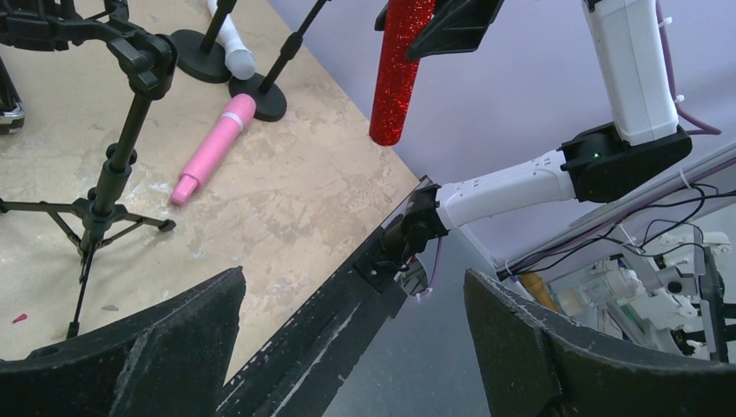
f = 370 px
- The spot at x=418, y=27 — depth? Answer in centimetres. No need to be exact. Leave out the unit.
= 32
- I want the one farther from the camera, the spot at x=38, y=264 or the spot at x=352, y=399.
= spot at x=352, y=399
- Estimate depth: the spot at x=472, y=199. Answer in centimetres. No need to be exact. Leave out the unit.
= 57
